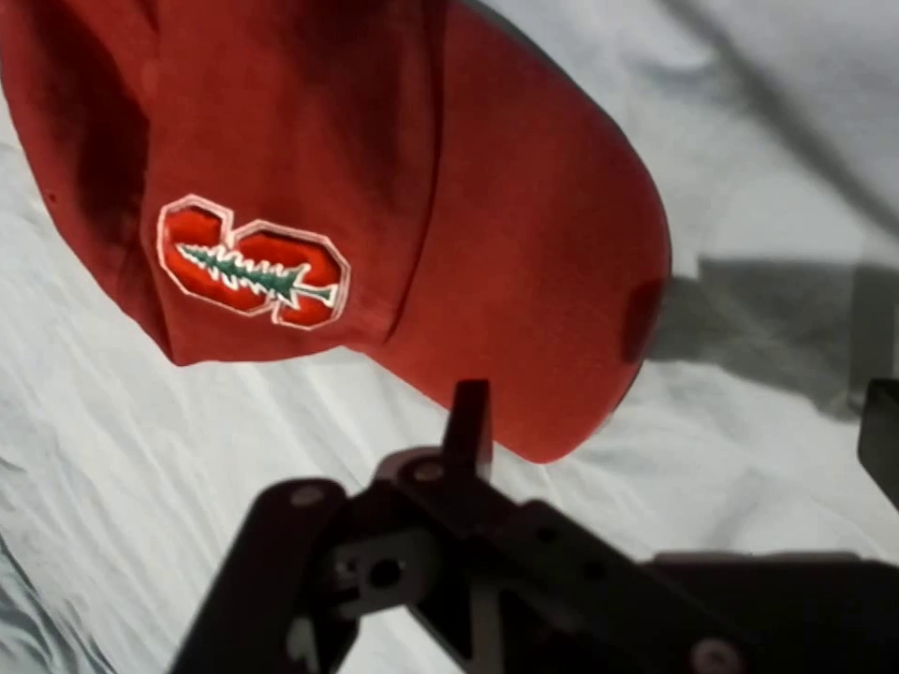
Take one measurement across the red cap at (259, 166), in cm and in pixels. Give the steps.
Actual span ~ 22.6 cm
Endpoints: (6, 97), (665, 277)
Span in the image = sqrt((665 - 6)**2 + (277 - 97)**2) = 683 px
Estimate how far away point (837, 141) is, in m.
0.161
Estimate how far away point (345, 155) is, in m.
0.192
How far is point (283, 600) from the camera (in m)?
0.086
